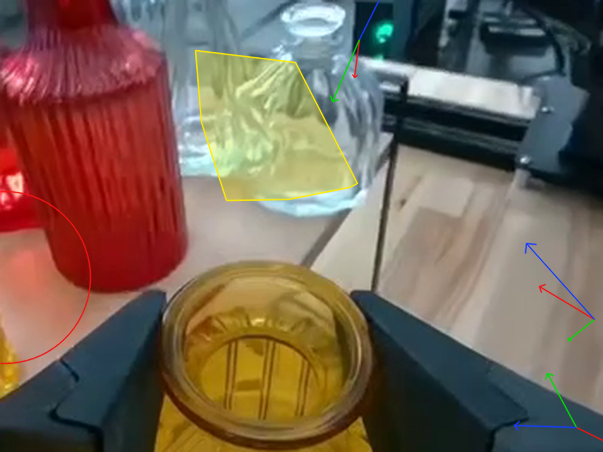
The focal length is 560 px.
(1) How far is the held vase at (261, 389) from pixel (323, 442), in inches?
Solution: 0.7 in
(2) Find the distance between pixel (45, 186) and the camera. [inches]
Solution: 7.4 in
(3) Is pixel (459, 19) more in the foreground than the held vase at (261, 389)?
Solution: No
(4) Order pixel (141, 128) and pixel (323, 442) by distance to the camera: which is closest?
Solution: Pixel (323, 442)
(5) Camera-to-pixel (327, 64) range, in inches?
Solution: 9.4 in
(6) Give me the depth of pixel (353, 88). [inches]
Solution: 9.6 in
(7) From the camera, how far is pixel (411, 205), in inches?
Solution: 20.2 in
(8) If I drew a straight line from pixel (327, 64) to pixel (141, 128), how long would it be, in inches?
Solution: 3.5 in
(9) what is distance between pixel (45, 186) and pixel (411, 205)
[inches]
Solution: 14.8 in
